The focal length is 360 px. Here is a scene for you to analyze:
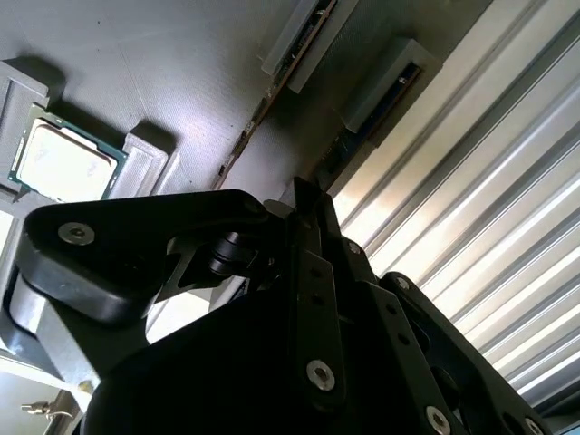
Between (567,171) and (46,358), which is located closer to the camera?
(46,358)

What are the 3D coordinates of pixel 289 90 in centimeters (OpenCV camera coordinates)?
(0.0, -5.1, 14.3)

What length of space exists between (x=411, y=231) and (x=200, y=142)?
0.115 metres

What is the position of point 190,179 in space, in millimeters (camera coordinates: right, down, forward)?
(-44, -17, 160)

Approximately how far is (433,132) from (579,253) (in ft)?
0.393

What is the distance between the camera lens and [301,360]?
0.063 metres

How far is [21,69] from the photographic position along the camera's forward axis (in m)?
0.129

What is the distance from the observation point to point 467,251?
19.6 centimetres

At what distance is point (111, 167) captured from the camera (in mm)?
144

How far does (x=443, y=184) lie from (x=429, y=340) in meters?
0.100

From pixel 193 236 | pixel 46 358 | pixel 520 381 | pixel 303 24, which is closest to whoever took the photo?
pixel 46 358

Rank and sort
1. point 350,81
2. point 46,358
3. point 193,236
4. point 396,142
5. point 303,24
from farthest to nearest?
point 396,142, point 350,81, point 303,24, point 193,236, point 46,358

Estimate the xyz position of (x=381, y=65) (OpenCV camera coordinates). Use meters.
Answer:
(0.033, -0.054, 0.128)

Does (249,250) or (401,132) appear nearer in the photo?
(249,250)

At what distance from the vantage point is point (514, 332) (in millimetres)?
232

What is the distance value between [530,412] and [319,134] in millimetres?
116

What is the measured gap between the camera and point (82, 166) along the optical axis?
143 millimetres

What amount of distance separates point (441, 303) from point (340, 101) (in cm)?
14.1

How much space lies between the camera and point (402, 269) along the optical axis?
20.1 cm

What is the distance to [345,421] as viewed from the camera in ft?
0.202

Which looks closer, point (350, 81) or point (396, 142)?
point (350, 81)

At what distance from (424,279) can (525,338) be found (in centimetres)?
9.4

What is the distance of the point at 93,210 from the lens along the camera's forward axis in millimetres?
81
